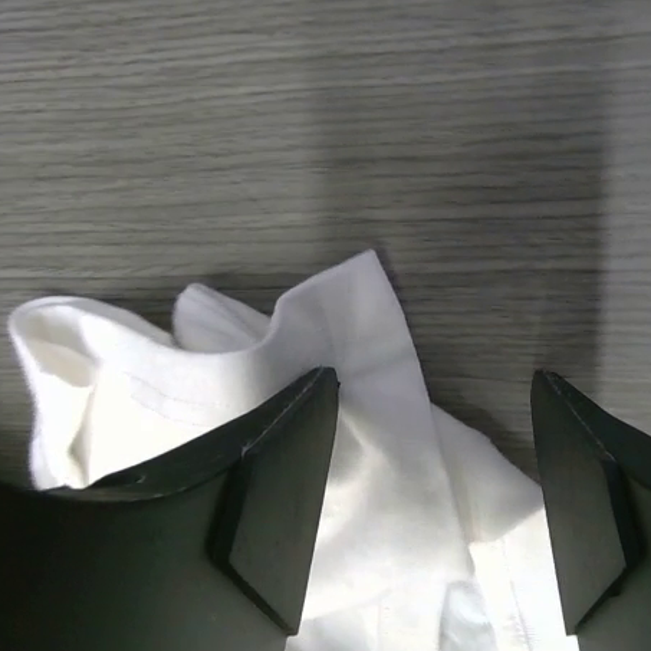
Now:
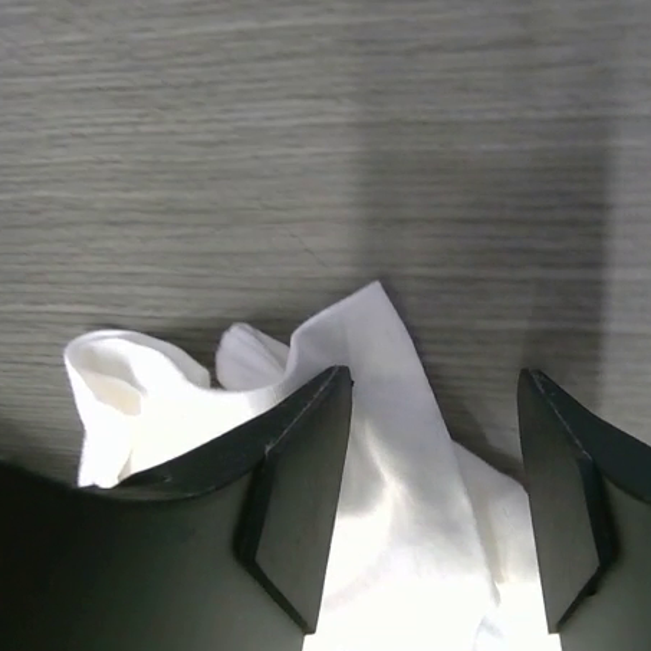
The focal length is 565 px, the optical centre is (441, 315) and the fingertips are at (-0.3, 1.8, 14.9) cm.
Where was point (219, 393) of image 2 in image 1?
[181, 355]
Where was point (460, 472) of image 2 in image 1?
[439, 443]
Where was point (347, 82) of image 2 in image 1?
[280, 14]
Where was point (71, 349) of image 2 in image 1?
[15, 319]
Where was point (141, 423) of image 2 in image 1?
[95, 394]
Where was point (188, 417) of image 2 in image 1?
[150, 385]
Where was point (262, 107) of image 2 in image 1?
[191, 44]
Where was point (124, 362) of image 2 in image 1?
[75, 331]
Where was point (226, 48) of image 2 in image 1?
out of view
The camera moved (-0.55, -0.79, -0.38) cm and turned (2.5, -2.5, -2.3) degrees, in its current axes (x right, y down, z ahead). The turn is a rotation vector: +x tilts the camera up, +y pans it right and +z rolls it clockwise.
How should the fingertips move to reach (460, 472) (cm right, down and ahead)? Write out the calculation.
In image 1: (439, 443)
Lens distortion: small
With the camera's turn undone = (439, 443) rotated by (-2.5, 2.5, 2.3) degrees = (458, 470)
Disparity in x = 458 - 460 = -2 px, too small to triangulate
Estimated depth ≈ 15.7 cm
Right of the camera = (x - centre x) × depth / focal length = (460 - 441) × 15.7 / 565 = 0.5 cm
Down from the camera = (y - centre y) × depth / focal length = (472 - 315) × 15.7 / 565 = 4.4 cm
From the fingertips = (right, down, depth) - fingertips = (0.5, 4.4, 15.7) - (-0.3, 1.8, 14.9) = (0.8, 2.6, 0.8) cm
Between the fingers? no
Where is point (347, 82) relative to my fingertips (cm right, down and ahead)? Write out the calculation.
In image 1: (280, 14)
Lens distortion: small
With the camera's turn undone = (280, 14) rotated by (-2.5, 2.5, 2.3) degrees = (321, 42)
Disparity in y = 42 - 82 = -40 px
Pixels from centre = 42 - 315 = -273 px
Depth = (focal length × move down - pixels from centre × move ahead) / disparity = (565 × (-0.79) - (-273) × (-0.38)) / (-40) = (-446.35 - 103.74) / (-40) = -550.09 / (-40) = 13.8 cm
Right of the camera = (x - centre x) × depth / focal length = (347 - 441) × 13.8 / 565 = -2.3 cm
Down from the camera = (y - centre y) × depth / focal length = (82 - 315) × 13.8 / 565 = -5.7 cm
From the fingertips = (right, down, depth) - fingertips = (-2.3, -5.7, 13.8) - (-0.3, 1.8, 14.9) = (-2.0, -7.5, -1.1) cm
Between the fingers? no
